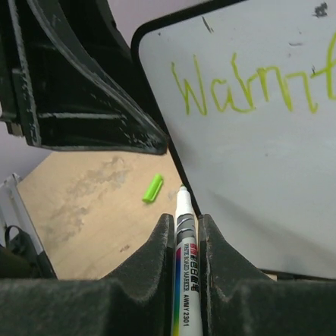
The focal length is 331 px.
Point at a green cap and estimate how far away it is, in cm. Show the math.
Pixel: (151, 188)
Edges: (146, 203), (161, 175)
Apparent span = sqrt((161 - 146)^2 + (203 - 175)^2) = 32 px
True span: about 4.2 cm
Depth = focal length * true span / apparent span = 331 * 4.2 / 32 = 43.4 cm
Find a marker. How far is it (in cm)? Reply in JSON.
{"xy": [188, 253], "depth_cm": 11.6}
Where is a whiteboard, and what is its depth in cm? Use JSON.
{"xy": [334, 167], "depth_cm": 19.2}
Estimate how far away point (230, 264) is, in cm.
9.5
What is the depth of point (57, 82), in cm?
19.4
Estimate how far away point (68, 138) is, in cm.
21.2
